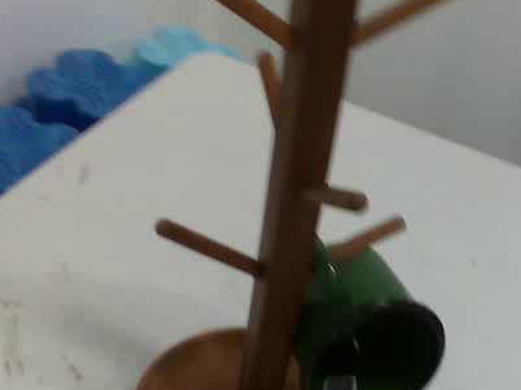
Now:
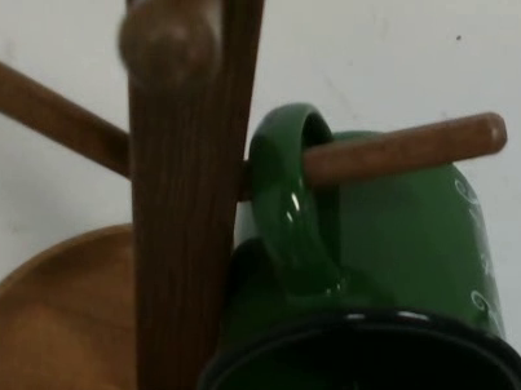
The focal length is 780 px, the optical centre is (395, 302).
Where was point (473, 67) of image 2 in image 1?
[332, 212]
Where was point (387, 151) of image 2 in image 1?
[361, 240]
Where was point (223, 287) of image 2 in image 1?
[294, 324]
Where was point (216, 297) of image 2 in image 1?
[291, 330]
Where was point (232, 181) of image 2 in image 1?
[306, 264]
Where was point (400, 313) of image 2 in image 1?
[384, 301]
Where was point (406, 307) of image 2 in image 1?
[386, 299]
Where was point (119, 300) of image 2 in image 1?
[201, 376]
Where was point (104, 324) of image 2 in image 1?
out of view
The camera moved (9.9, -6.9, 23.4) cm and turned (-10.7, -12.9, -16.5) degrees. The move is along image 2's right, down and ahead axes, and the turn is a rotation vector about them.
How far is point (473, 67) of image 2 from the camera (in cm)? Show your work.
In image 1: (332, 212)
Lens distortion: small
With the camera's turn undone = (332, 212) rotated by (10.7, 12.9, 16.5) degrees = (559, 70)
Disparity in x = 559 − 473 = 86 px
Pixels from centre = 559 − 395 = 164 px
Depth = (focal length × move right − pixels from centre × move ahead) / disparity = (780 × 9.9 − 164 × 23.4) / 86 = (7722 − 3837.6) / 86 = 3884.4 / 86 = 45.2 cm
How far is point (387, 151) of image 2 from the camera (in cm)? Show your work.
In image 1: (361, 240)
Lens distortion: small
With the camera's turn undone = (361, 240) rotated by (10.7, 12.9, 16.5) degrees = (580, 107)
Disparity in x = 580 − 387 = 193 px
Pixels from centre = 580 − 395 = 185 px
Depth = (focal length × move right − pixels from centre × move ahead) / disparity = (780 × 9.9 − 185 × 23.4) / 193 = (7722 − 4329) / 193 = 3393 / 193 = 17.6 cm
